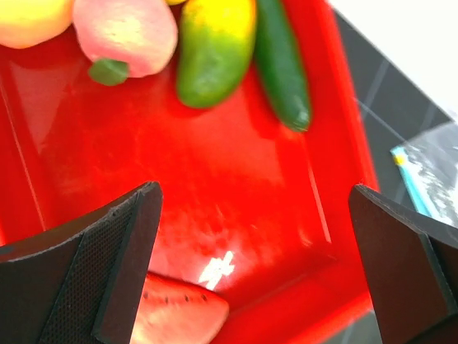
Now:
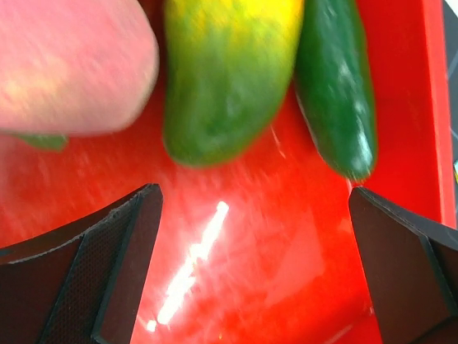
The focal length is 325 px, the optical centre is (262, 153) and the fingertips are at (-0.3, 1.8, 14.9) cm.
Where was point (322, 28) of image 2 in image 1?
[269, 33]
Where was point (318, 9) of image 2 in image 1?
[266, 23]
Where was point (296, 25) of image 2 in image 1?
[252, 29]
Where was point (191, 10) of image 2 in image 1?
[194, 16]
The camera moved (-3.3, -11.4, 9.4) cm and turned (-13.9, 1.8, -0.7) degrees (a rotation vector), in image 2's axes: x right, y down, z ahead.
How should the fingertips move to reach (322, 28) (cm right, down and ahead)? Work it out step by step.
In image 1: (269, 33)
Lens distortion: small
Without the rotation = (269, 33) rotated by (13.9, -1.8, 0.7) degrees = (261, -67)
Shift in y = -67 - 28 = -95 px
Pixels from centre = -67 - 153 = -220 px
Depth = (focal length × move down - pixels from centre × move ahead) / shift = (325 × (-11.4) - (-220) × 9.4) / (-95) = (-3705 - (-2068)) / (-95) = -1637 / (-95) = 17.2 cm
Right of the camera = (x - centre x) × depth / focal length = (322 - 262) × 17.2 / 325 = 3.2 cm
Down from the camera = (y - centre y) × depth / focal length = (28 - 153) × 17.2 / 325 = -6.6 cm
From the fingertips = (right, down, depth) - fingertips = (3.2, -6.6, 17.2) - (-0.3, 1.8, 14.9) = (3.5, -8.4, 2.3) cm
Between the fingers? no
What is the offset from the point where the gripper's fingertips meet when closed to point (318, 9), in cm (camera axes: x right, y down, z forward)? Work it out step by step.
In image 1: (266, 23)
Lens distortion: small
Without the rotation = (266, 23) rotated by (13.9, -1.8, 0.7) degrees = (258, -81)
Shift in y = -81 - 9 = -90 px
Pixels from centre = -81 - 153 = -234 px
Depth = (focal length × move down - pixels from centre × move ahead) / shift = (325 × (-11.4) - (-234) × 9.4) / (-90) = (-3705 - (-2199.6)) / (-90) = -1505.4 / (-90) = 16.7 cm
Right of the camera = (x - centre x) × depth / focal length = (318 - 262) × 16.7 / 325 = 2.9 cm
Down from the camera = (y - centre y) × depth / focal length = (9 - 153) × 16.7 / 325 = -7.4 cm
From the fingertips = (right, down, depth) - fingertips = (2.9, -7.4, 16.7) - (-0.3, 1.8, 14.9) = (3.2, -9.2, 1.8) cm
Between the fingers? no
